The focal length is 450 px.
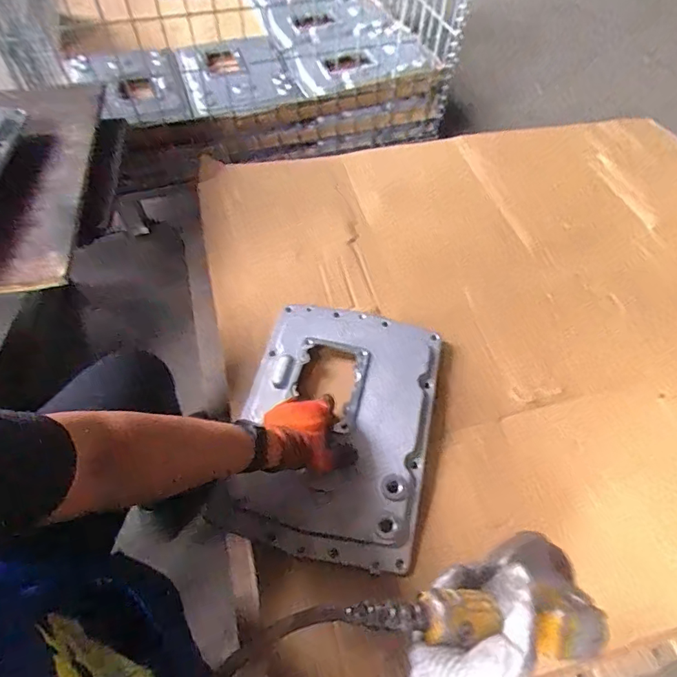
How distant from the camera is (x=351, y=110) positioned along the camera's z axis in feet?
4.05

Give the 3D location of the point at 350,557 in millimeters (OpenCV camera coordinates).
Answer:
(16, 286, 590)

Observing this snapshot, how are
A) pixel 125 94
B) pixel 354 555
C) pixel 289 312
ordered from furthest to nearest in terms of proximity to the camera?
pixel 125 94
pixel 289 312
pixel 354 555

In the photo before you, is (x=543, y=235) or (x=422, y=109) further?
(x=422, y=109)

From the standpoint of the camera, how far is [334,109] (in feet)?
3.99

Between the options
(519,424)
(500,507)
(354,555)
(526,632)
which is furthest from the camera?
(519,424)

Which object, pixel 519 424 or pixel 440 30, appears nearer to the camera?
pixel 519 424

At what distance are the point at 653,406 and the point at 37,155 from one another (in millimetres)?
1075

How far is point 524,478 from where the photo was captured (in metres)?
0.68

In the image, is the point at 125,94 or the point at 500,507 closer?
the point at 500,507

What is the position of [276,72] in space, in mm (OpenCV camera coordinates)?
(-162, -701, 1187)

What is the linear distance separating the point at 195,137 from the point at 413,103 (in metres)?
0.61

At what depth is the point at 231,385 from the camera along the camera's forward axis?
101.0 cm

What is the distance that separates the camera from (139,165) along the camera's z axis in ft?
3.96

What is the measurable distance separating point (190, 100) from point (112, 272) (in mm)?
508

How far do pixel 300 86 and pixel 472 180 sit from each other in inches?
21.23

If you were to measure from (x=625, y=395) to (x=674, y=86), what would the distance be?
185.5 centimetres

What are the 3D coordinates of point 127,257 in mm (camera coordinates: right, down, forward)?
(-595, -229, 1273)

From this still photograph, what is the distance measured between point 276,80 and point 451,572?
1231 mm

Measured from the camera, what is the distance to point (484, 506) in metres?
0.66

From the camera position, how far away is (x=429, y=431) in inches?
27.41

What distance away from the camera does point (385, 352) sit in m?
0.75

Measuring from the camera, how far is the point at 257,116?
1177 millimetres
